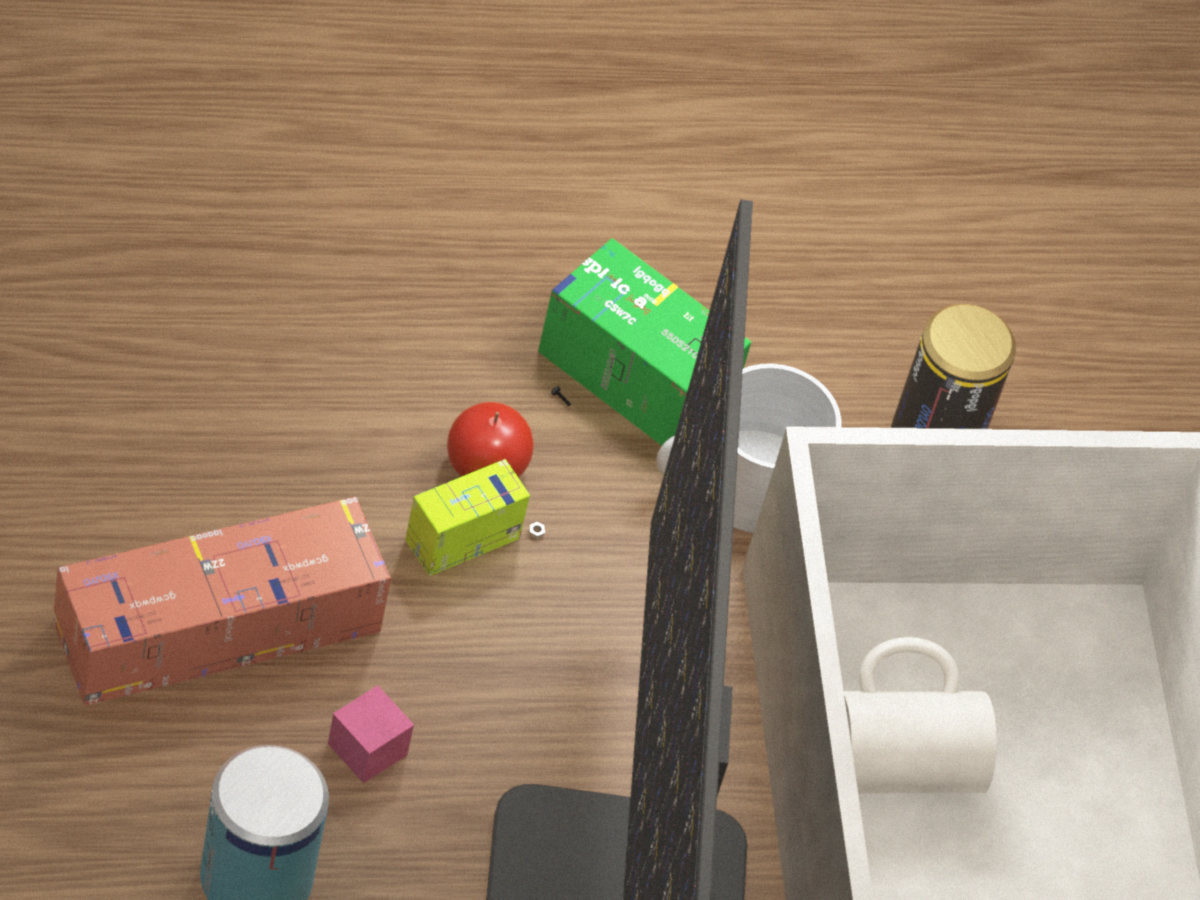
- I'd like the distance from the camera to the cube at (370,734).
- About 2.92m.
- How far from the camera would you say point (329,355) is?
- About 3.14m.
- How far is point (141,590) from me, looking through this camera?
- About 2.93m.
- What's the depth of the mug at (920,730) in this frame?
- About 2.95m.
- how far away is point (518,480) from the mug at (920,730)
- About 0.33m.
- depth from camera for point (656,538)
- About 2.94m.
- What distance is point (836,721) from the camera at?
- About 2.82m.
